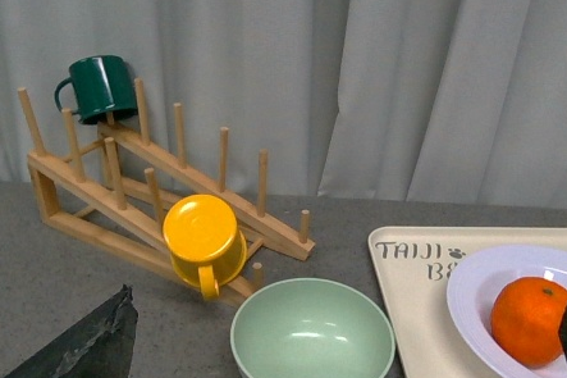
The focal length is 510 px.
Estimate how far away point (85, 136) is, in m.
0.673
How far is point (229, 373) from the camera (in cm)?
45.7
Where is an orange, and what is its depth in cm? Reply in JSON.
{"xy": [529, 309], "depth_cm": 44.9}
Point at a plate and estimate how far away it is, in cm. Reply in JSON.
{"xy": [485, 271], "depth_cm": 55.5}
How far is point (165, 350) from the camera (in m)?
0.475
